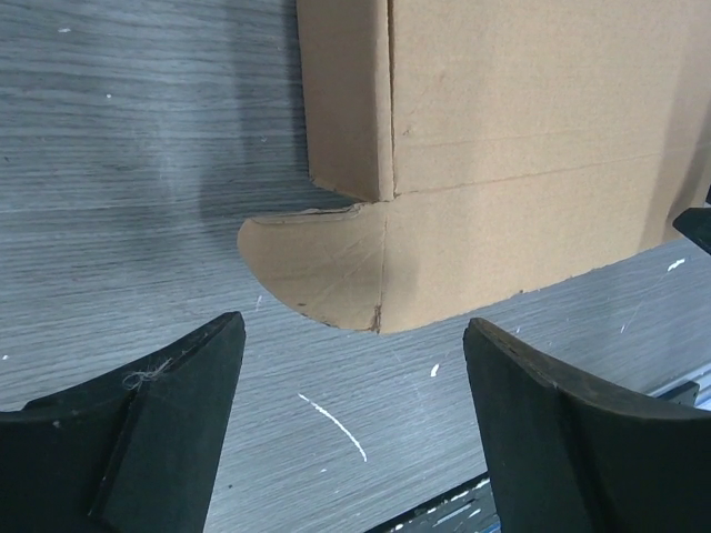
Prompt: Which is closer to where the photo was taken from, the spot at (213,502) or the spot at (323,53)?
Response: the spot at (323,53)

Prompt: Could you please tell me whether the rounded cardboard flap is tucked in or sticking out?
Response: The rounded flap is sticking out.

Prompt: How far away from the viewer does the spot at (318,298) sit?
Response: 161 mm

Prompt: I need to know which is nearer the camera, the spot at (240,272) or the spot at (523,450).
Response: the spot at (523,450)

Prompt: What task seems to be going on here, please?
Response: Possibly folding or closing a cardboard box.

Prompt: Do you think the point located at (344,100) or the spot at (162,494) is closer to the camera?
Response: the spot at (162,494)

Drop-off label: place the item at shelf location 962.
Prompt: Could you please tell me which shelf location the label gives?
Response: The label gives shelf location 962.

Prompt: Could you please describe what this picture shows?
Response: A brown cardboard box with a rounded flap sticking out lies on a scratched, grey wood-grain surface, with two dark gripper fingers in the foreground.

